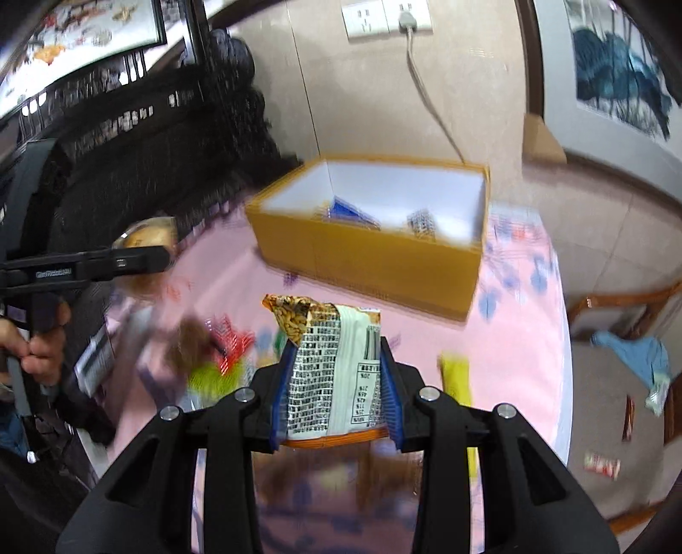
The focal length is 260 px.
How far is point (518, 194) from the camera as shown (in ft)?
1.49

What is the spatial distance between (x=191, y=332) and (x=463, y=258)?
35.1 cm

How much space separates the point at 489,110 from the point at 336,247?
417mm

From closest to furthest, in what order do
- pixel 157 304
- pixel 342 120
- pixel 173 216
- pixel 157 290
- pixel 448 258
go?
pixel 157 290 < pixel 448 258 < pixel 157 304 < pixel 173 216 < pixel 342 120

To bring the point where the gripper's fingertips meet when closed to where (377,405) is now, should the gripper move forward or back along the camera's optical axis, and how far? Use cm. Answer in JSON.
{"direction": "back", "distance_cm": 3.2}

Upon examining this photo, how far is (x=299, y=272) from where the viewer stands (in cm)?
40.4

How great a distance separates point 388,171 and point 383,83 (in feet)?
0.67

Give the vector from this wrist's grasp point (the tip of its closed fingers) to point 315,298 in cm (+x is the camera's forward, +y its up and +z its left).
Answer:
(24.5, 0.9, 3.4)

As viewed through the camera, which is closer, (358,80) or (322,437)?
(322,437)

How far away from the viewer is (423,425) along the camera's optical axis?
66 mm

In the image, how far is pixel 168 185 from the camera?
0.46 m

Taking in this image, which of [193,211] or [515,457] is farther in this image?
[193,211]

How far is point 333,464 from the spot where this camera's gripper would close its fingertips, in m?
0.16

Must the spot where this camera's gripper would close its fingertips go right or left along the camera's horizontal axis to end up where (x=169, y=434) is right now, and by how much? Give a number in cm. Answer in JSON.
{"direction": "left", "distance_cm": 4.9}

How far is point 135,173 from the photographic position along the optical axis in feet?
1.24

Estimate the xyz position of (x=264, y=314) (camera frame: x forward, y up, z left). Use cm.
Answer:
(36.9, -5.2, 10.8)

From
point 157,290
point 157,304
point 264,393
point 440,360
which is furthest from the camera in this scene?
point 157,304

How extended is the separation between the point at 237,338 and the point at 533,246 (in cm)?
49.2

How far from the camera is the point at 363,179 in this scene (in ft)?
1.59

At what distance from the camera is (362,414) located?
9.5cm

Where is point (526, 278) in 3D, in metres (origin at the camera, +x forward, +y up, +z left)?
(0.323, 0.002, -0.283)

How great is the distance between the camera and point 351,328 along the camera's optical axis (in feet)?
0.34

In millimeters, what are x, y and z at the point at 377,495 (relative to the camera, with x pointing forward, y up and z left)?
(175, -196, -35)

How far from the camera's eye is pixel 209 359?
0.30 metres

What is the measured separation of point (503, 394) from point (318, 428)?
0.765ft

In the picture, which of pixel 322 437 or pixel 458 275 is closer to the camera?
pixel 322 437

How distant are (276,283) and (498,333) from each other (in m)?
0.33
